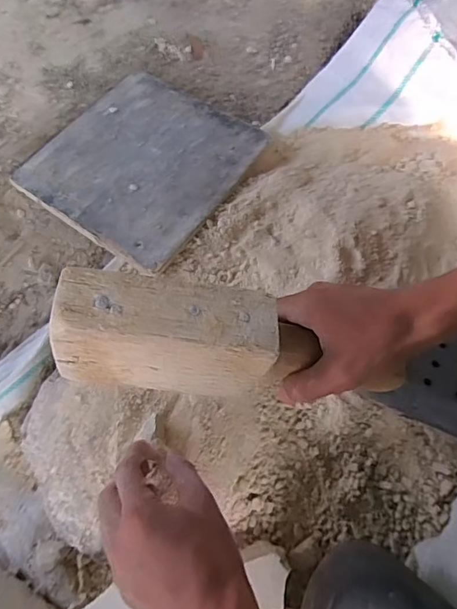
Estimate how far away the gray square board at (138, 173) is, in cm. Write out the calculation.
Endpoints: (189, 95), (83, 235)
Real size ≈ 22.8 cm
Apparent size = sqrt((189 - 83)^2 + (235 - 95)^2) = 176 px
Focal length ≈ 460 px
Depth = focal length * real size / apparent size = 460 * 22.8 / 176 = 59.6 cm
